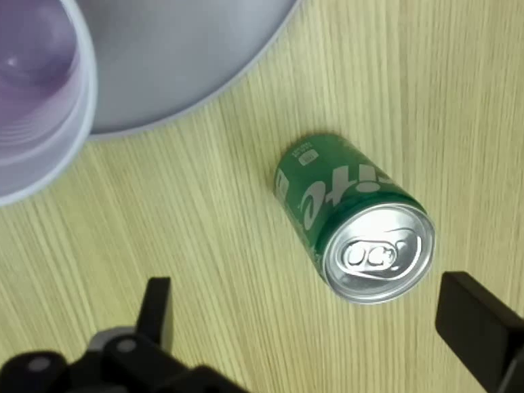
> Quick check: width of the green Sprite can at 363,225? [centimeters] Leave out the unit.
5.3
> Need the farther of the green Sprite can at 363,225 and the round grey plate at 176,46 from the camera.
round grey plate
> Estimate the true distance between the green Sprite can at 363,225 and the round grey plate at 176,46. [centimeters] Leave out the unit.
13.9
